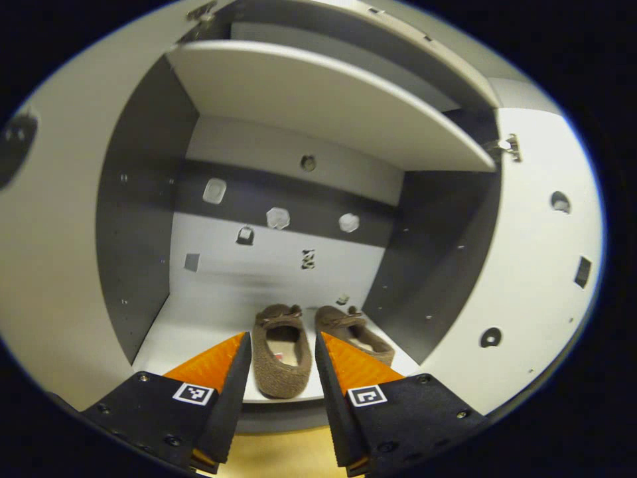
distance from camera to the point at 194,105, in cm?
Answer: It's about 25.4cm away.
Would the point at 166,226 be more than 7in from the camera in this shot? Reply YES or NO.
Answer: YES
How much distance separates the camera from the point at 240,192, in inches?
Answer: Its depth is about 14.4in.
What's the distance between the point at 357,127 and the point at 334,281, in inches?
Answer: About 14.6in, straight-line.
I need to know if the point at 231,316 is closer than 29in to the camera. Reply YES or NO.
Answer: YES
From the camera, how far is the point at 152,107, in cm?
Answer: About 13.2cm.
